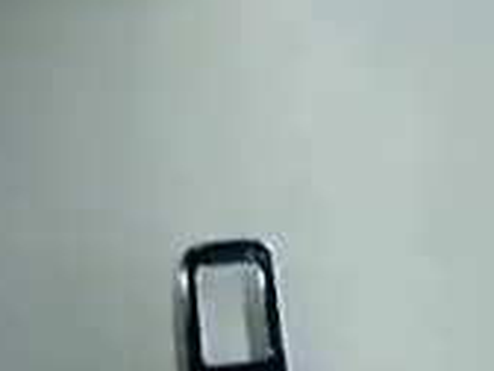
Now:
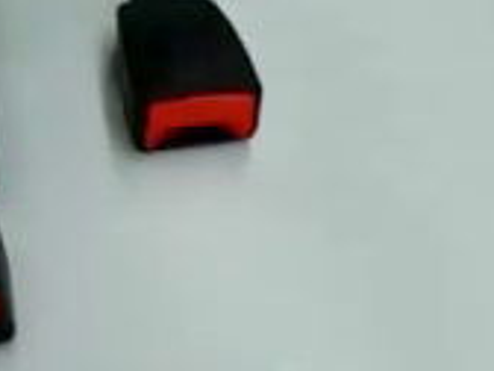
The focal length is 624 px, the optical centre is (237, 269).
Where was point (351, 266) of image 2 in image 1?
[316, 99]
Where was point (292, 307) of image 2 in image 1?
[223, 136]
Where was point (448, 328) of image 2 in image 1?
[438, 188]
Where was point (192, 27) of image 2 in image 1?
out of view
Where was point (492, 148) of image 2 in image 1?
out of view
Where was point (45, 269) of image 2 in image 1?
out of view
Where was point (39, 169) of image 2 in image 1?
out of view
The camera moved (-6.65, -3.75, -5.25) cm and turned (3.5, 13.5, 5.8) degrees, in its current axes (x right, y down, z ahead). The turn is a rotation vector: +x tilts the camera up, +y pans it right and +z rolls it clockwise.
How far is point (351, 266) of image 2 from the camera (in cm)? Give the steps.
In image 1: (316, 99)
Lens distortion: too large to triangulate
Depth ≈ 23.1 cm
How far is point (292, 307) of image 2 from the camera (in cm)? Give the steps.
In image 1: (223, 136)
Lens distortion: small
With the camera's turn undone = (223, 136) rotated by (-3.5, -13.5, -5.8) degrees = (62, 181)
Disparity in x = 62 − 292 = -230 px
Pixels from centre = 62 − 237 = -175 px
Depth = (focal length × move right − pixels from centre × move ahead) ÷ disparity = (624 × (-6.65) − (-175) × (-5.25)) ÷ (-230) = (-4149.6 − 918.75) ÷ (-230) = -5068.35 ÷ (-230) = 22.0 cm
